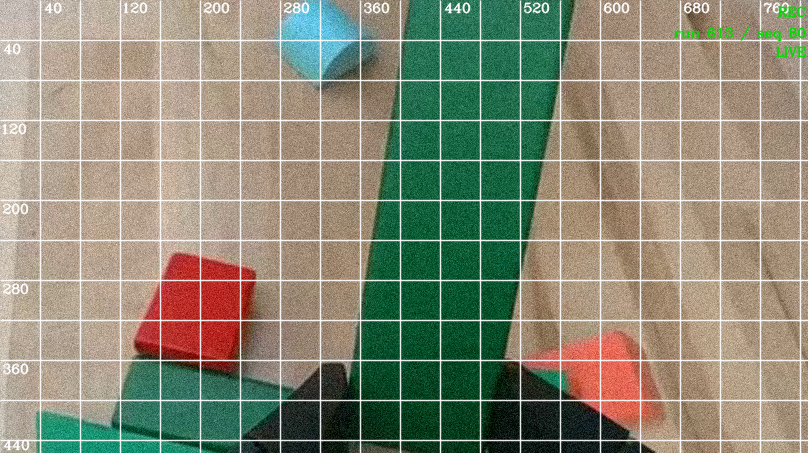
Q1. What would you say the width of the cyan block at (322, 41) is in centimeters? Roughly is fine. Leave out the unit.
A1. 4

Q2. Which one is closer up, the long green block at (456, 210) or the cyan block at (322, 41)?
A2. long green block

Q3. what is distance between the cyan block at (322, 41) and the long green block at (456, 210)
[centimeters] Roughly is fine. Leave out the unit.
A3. 19

